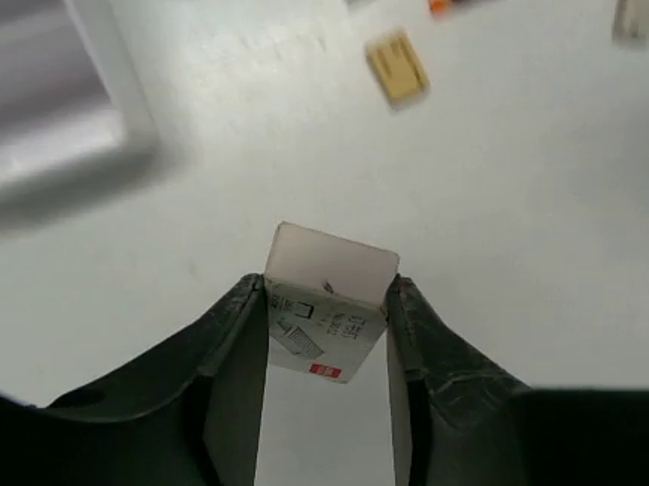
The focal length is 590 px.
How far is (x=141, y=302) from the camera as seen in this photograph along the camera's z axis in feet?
1.053

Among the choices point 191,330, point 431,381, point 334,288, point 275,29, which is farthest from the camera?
point 275,29

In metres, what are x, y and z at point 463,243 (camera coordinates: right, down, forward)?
(0.078, 0.000, 0.326)

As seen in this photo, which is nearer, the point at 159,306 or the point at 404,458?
the point at 404,458

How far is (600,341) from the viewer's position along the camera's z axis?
337mm

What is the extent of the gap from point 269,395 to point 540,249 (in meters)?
0.172

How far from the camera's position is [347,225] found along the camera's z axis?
12.67 inches

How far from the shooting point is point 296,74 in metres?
0.311

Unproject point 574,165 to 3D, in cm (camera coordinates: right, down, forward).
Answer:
(14.1, -4.4, 32.4)

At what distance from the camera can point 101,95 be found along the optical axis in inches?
12.00

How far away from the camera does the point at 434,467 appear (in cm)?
6.8

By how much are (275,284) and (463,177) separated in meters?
0.212

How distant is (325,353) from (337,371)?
0.045ft

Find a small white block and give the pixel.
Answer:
(328, 305)

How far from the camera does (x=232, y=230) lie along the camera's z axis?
319 mm

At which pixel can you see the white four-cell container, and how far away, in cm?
[84, 84], 30.3 cm

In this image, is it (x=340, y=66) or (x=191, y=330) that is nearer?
(x=191, y=330)

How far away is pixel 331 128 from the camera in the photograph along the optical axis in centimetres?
31.5

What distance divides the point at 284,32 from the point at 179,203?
0.349 ft
